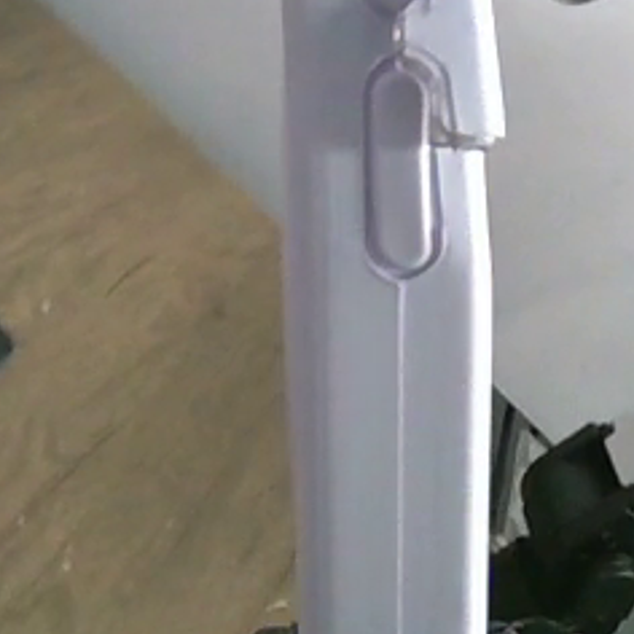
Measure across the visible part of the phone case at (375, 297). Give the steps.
Actual size ≈ 1.2 cm
Edges: (286, 301), (490, 293)
Size in pixels = √((490 − 286)² + (301 − 293)²) = 204 px
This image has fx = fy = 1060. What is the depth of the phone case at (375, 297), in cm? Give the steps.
Distance from the camera = focal length × actual size / size in pixels = 1060 × 1.2 / 204 = 6.2 cm
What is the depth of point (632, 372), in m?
0.880
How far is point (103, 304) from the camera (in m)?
0.598
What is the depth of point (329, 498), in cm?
6.2
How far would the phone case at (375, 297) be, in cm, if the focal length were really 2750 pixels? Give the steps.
Distance from the camera = focal length × actual size / size in pixels = 2750 × 1.2 / 204 = 16.2 cm
